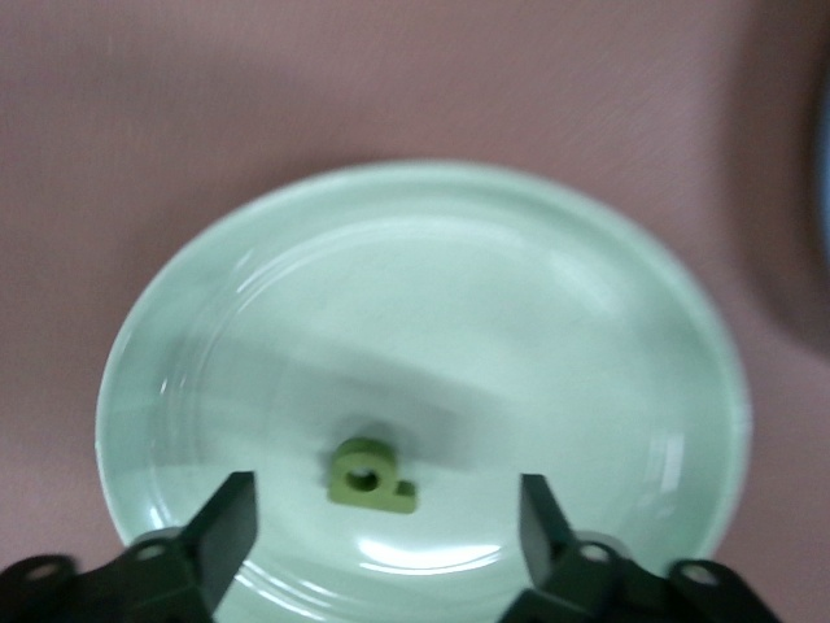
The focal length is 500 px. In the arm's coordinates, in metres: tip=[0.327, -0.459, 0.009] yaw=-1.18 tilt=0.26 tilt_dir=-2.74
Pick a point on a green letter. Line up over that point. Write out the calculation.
Green letter: at (370, 473)
Going straight down, the gripper lands at: (388, 494)
Error right in the image ≈ -0.007 m
Error up in the image ≈ 0.004 m
Image right, in the arm's axes = (cos(yaw), sin(yaw)) = (cos(-1.18), sin(-1.18)) = (0.381, -0.925)
Image up, in the arm's axes = (-sin(yaw), cos(yaw)) = (0.925, 0.381)
Move = error right * image right + error up * image up = -0.007 * (0.381, -0.925) + 0.004 * (0.925, 0.381) = (0.001, 0.008) m
Goal = tip + move = (0.327, -0.459) + (0.001, 0.008) = (0.328, -0.451) m
Distance to move = sqrt(0.001^2 + 0.008^2) = 0.008 m
Lined up already (within 0.02 m)? 0.008 < 0.02, so yes
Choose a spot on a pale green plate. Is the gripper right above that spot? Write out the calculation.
Pale green plate: at (428, 284)
Going straight down, the gripper lands at: (388, 494)
Error right in the image ≈ 0.014 m
Error up in the image ≈ 0.072 m
Image right, in the arm's axes = (cos(yaw), sin(yaw)) = (cos(-1.18), sin(-1.18)) = (0.381, -0.925)
Image up, in the arm's axes = (-sin(yaw), cos(yaw)) = (0.925, 0.381)
Move = error right * image right + error up * image up = 0.014 * (0.381, -0.925) + 0.072 * (0.925, 0.381) = (0.072, 0.014) m
Goal = tip + move = (0.327, -0.459) + (0.072, 0.014) = (0.399, -0.445) m
Distance to move = sqrt(0.072^2 + 0.014^2) = 0.073 m
Lined up (within 0.02 m)? 0.073 >= 0.02, so no
